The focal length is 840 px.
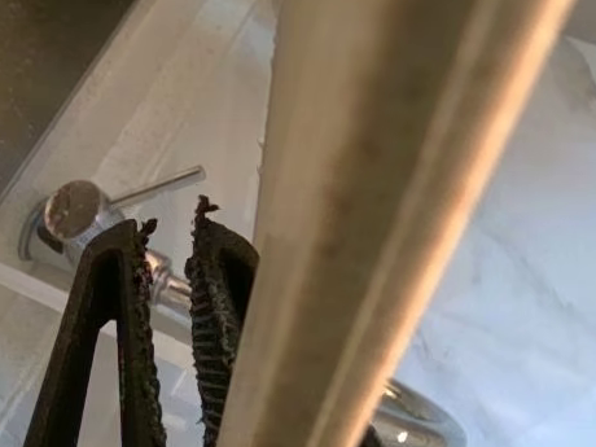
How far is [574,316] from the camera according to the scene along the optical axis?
25.38 inches

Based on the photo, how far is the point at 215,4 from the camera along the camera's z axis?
731 millimetres

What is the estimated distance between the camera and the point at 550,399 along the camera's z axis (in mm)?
612

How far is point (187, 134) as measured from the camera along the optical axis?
0.672 m

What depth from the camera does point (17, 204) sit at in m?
0.538
